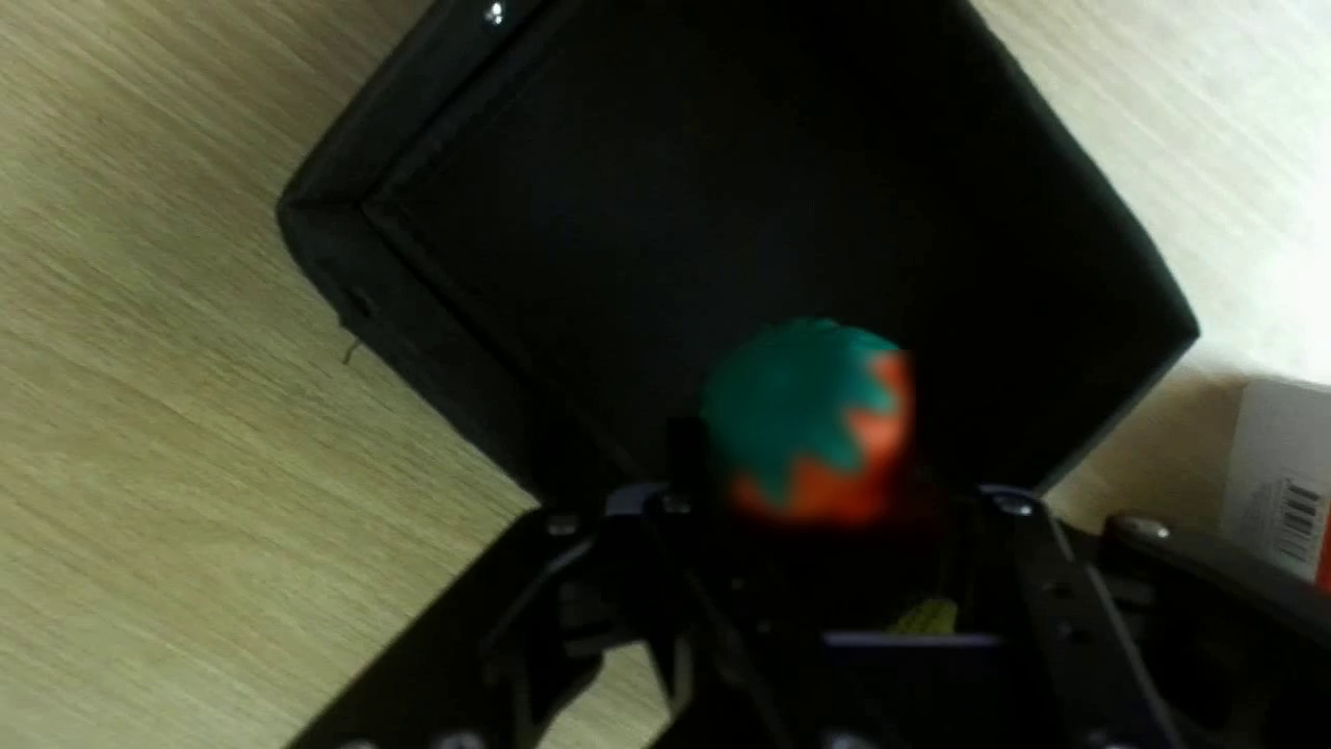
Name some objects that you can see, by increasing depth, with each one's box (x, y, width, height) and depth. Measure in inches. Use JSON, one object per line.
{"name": "black fabric box", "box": [279, 0, 919, 502], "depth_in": 8.8}
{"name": "white cardboard box", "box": [1222, 380, 109, 211], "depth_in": 9.5}

